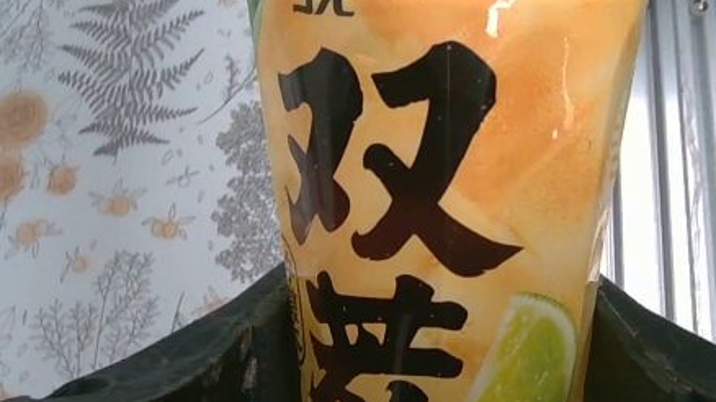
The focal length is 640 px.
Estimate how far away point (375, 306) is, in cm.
8.7
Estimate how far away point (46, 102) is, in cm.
42.3
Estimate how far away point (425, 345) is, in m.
0.087
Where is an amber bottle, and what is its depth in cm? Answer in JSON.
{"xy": [445, 188], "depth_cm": 7.9}
